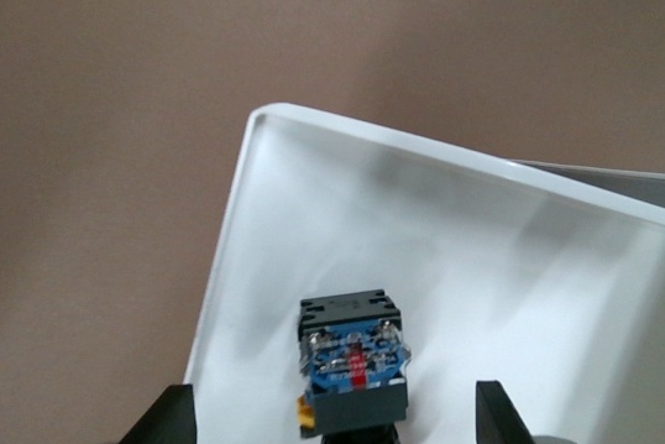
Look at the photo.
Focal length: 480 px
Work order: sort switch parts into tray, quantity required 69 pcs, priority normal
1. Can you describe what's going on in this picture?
A small black and blue part with a red strip in the middle and a bit of yellow at its side is seen over a white, open-topped container on a plain brown surface. Two dark gripper fingers reach in from the bottom edge, and the edge of something grey shows behind the container on the right.
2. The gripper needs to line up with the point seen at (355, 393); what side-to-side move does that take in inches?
0.3 inches to the right
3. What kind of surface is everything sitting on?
It is a plain, smooth-looking brown surface.
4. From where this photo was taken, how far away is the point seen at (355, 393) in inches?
about 5.9 inches
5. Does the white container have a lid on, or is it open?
Open, with no lid
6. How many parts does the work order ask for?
69 pcs
